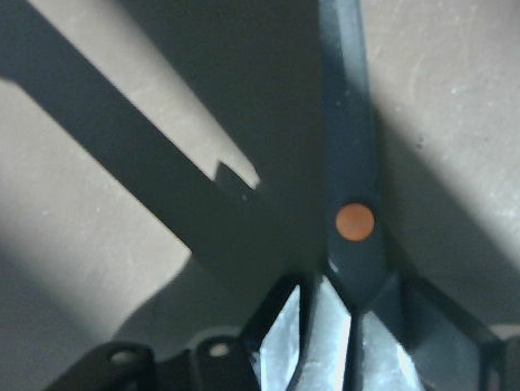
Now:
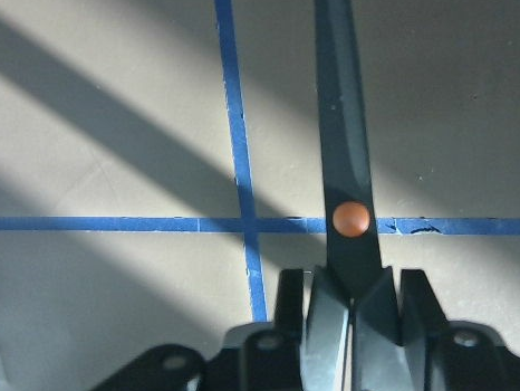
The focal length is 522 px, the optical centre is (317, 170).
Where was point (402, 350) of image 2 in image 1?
moved
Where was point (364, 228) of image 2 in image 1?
moved
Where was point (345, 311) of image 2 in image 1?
moved
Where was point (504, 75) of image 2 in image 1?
out of view
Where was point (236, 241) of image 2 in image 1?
out of view
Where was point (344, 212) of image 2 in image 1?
moved
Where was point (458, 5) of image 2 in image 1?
out of view
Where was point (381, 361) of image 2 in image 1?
moved
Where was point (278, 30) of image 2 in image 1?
out of view
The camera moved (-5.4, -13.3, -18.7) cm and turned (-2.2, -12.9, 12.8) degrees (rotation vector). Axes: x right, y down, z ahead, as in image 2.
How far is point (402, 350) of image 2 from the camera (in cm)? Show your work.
In image 1: it moved, so can't triangulate
Depth ≈ 14.3 cm
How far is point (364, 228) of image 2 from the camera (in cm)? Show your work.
In image 1: it moved, so can't triangulate
Depth ≈ 14.2 cm
